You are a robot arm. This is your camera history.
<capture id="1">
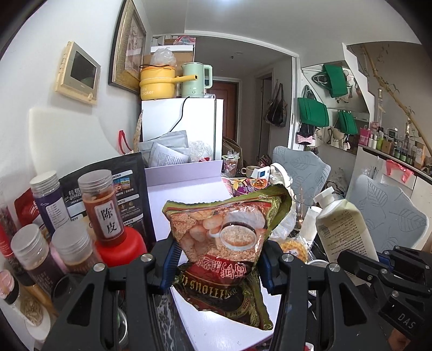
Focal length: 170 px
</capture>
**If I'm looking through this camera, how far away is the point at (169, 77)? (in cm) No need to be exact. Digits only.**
80

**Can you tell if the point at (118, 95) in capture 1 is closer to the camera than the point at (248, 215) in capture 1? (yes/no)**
No.

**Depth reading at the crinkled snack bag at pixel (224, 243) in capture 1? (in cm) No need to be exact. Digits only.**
7

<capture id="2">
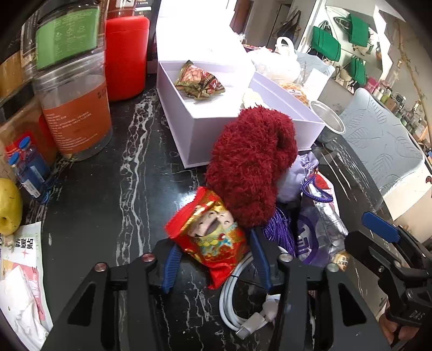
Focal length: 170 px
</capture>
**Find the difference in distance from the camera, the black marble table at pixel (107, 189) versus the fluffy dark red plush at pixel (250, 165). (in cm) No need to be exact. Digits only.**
3

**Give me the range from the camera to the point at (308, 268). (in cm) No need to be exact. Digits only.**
7

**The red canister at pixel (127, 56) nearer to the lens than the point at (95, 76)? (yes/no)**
No.

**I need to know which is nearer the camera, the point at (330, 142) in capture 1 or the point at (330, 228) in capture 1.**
point at (330, 228) in capture 1

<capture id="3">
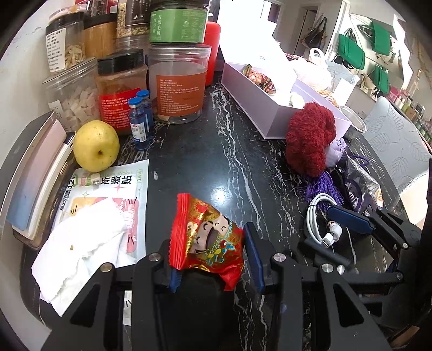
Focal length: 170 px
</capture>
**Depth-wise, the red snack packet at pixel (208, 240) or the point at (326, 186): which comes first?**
red snack packet at pixel (208, 240)

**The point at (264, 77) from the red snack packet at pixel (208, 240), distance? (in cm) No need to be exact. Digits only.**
35

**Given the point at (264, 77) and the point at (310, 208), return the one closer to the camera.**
point at (310, 208)

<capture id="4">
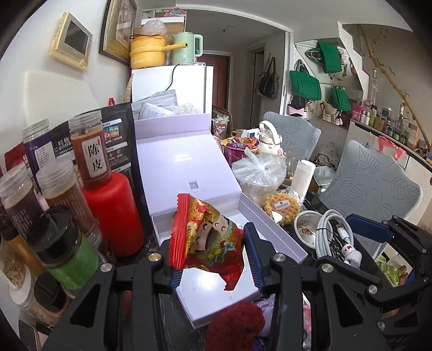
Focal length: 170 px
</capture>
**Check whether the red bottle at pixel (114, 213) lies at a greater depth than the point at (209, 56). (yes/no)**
No.

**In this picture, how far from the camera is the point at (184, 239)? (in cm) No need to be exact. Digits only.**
8

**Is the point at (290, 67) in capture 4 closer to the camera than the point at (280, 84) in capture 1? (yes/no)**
Yes.

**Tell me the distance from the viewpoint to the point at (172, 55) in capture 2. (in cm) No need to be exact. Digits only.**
24

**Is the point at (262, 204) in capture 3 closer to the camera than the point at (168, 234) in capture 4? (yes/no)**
Yes.

